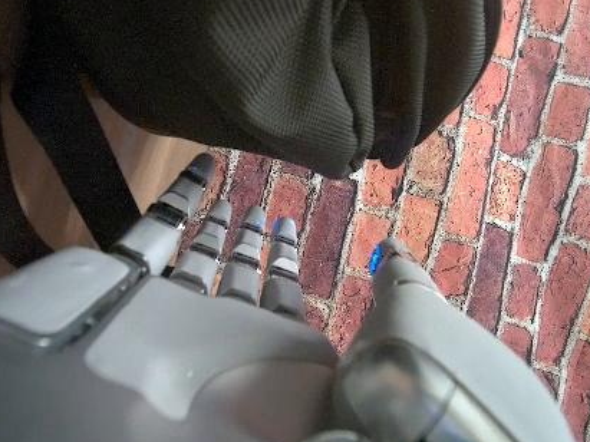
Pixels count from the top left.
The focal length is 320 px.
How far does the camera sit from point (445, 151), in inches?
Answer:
21.2
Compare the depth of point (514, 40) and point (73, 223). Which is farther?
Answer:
point (514, 40)
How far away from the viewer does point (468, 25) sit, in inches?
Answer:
4.5
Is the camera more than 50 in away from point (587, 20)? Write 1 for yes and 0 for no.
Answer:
0
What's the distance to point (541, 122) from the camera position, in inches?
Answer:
22.3
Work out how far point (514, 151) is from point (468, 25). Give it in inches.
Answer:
21.4
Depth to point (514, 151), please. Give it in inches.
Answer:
22.1
